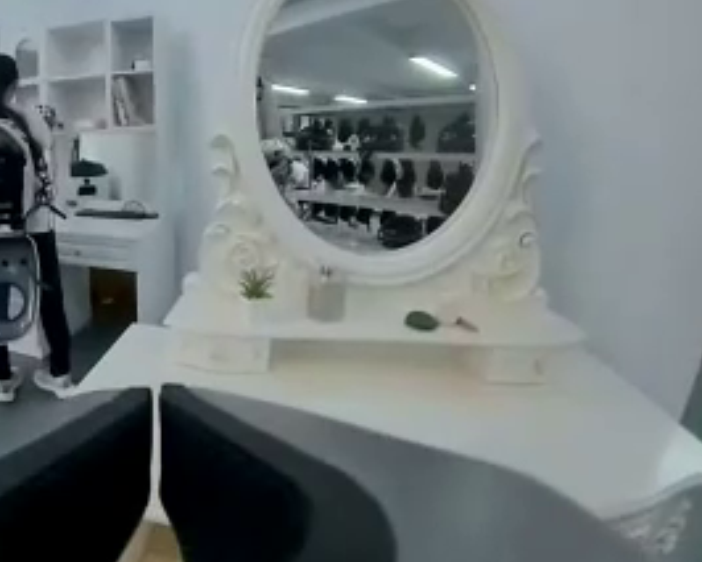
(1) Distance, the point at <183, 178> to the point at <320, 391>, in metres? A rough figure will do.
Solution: Approx. 1.76 metres
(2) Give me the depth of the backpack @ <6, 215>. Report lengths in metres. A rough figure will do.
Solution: Approx. 1.13 metres
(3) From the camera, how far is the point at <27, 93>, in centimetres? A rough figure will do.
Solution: Approx. 162 centimetres
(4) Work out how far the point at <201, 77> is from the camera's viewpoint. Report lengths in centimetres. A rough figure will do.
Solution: Approx. 177 centimetres
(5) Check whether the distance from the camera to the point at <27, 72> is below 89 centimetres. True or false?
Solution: False
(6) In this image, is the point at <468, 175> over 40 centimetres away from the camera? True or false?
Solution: True
